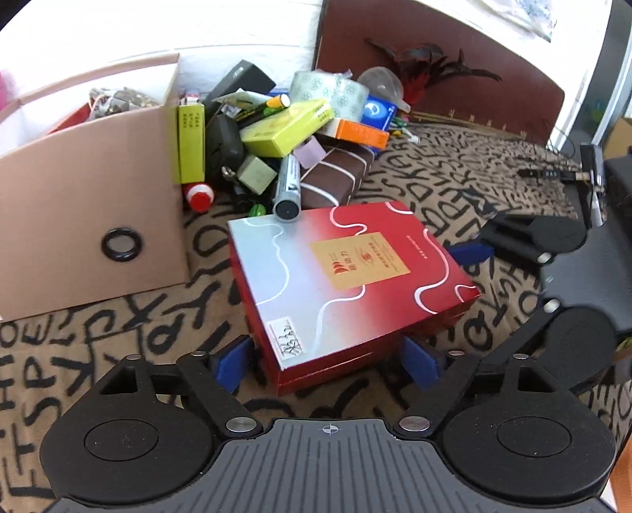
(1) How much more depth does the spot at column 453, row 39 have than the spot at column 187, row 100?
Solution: 13.1 cm
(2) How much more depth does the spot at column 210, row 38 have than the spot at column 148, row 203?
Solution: 16.7 cm
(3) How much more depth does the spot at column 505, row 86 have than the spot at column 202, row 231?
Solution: 31.4 cm
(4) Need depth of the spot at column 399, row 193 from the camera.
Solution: 31.6 cm
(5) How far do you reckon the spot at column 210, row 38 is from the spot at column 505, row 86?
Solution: 66.2 cm
